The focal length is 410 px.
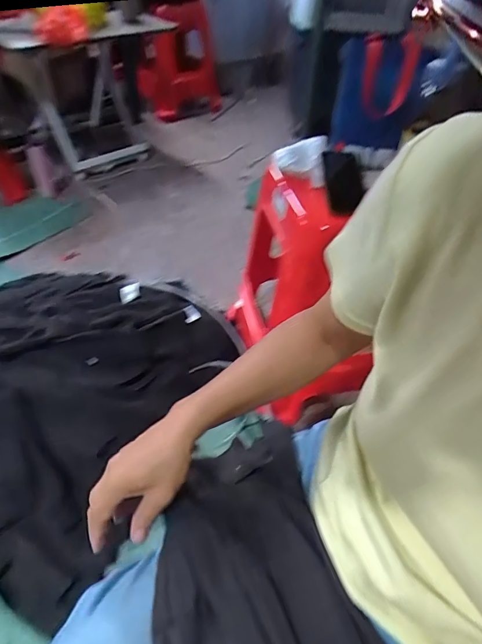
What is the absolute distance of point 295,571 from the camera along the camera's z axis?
0.382 meters

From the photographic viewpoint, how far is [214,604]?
0.360 meters

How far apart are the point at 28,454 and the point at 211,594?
485mm

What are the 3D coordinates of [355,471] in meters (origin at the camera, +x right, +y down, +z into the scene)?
(0.103, 0.134, 0.368)

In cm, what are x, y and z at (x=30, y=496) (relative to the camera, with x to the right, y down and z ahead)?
(-36.7, 30.6, 71.8)

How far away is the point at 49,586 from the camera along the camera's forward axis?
69.8 centimetres

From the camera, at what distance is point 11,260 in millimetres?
1264

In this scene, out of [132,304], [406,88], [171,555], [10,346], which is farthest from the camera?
[132,304]

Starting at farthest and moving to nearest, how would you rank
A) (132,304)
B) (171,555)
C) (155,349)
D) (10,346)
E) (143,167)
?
(143,167)
(132,304)
(155,349)
(10,346)
(171,555)

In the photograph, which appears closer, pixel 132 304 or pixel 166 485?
pixel 166 485

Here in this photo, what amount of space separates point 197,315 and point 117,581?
0.663m

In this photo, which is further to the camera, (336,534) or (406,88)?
(406,88)

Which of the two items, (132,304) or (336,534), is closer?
(336,534)

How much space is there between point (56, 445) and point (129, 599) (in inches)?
15.10

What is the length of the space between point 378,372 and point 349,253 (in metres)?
0.120

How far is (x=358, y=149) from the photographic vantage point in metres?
0.787

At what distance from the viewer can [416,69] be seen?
66.8 cm

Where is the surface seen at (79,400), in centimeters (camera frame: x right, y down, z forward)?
(-29.8, 14.4, 76.0)

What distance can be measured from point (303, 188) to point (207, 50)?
197.8cm

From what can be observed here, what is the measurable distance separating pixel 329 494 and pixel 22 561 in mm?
612

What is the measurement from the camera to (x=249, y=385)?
1.442ft

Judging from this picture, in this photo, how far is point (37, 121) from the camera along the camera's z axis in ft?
5.497

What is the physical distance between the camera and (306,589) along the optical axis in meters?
0.374
